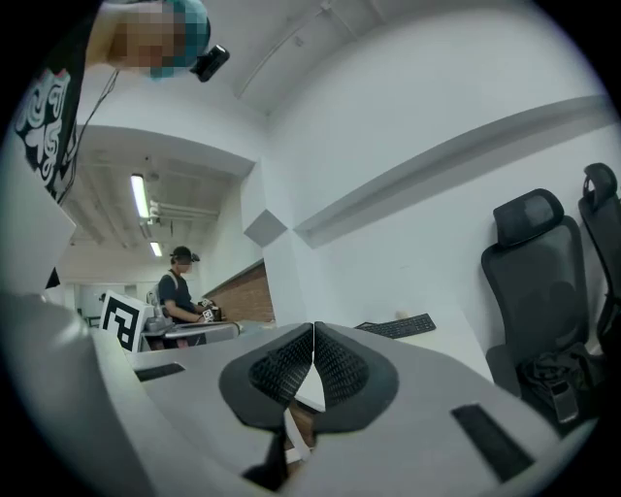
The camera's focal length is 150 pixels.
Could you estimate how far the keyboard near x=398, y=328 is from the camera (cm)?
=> 57.5 cm
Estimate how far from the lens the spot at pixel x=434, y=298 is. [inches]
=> 23.5 in
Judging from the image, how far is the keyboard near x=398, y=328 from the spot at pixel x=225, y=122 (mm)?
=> 2108 mm
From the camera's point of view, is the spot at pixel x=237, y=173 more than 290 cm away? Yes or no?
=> no
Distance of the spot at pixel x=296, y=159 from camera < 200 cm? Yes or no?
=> yes
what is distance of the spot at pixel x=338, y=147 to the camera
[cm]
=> 81.4 cm
